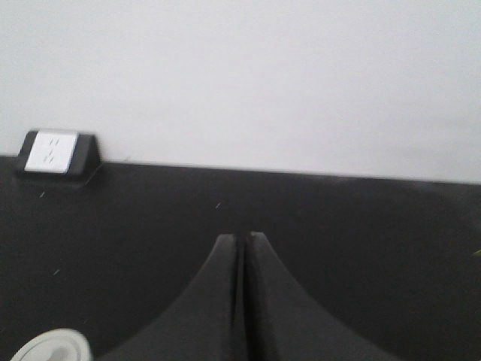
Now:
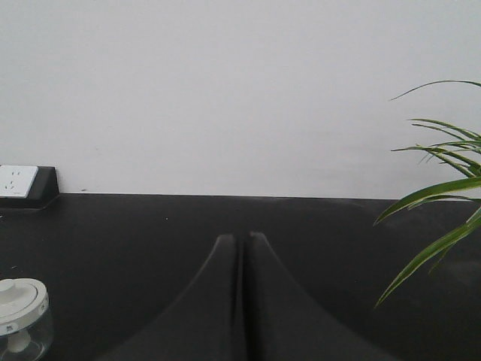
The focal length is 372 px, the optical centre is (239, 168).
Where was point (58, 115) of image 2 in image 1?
[95, 79]
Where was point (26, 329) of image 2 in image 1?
out of view
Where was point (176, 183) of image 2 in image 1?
[228, 157]
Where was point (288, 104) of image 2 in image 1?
[371, 70]
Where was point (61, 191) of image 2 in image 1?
[103, 160]
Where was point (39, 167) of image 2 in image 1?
[79, 134]
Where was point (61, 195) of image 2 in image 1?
[103, 164]
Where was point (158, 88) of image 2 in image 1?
[210, 48]
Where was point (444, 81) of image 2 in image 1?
out of view
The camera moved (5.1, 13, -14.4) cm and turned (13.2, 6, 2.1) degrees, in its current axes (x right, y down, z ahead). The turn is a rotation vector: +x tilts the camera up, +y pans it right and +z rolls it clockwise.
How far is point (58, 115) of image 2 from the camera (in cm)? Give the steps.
Match in image 1: (95, 79)
Lens distortion: small
With the camera's turn undone = (95, 79) rotated by (-13.2, -6, -2.1) degrees = (51, 170)
Shift in y = 170 - 115 = 55 px
Pixels from centre = 170 - 168 = 2 px
Depth = (focal length * move down - pixels from centre * move ahead) / shift = (372 * 13 - 2 * (-14.4)) / 55 = (4836 - (-28.8)) / 55 = 4864.8 / 55 = 88.5 cm
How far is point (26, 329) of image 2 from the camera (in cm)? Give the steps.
Match in image 1: out of view, so can't triangulate
Depth by eye ≈ 43.7 cm
